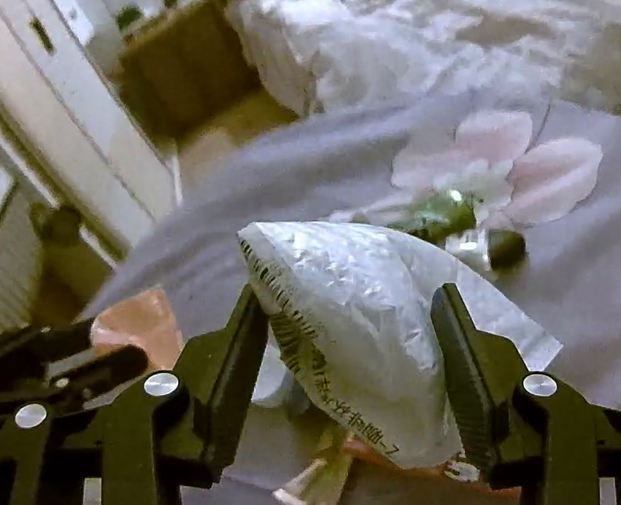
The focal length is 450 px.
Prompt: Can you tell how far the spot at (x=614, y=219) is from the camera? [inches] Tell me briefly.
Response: Roughly 8.5 inches from the viewpoint.

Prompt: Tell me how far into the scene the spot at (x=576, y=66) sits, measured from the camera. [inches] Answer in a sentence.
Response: The depth is 16.3 inches.

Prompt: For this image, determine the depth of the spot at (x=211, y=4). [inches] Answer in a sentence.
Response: The depth is 67.3 inches.

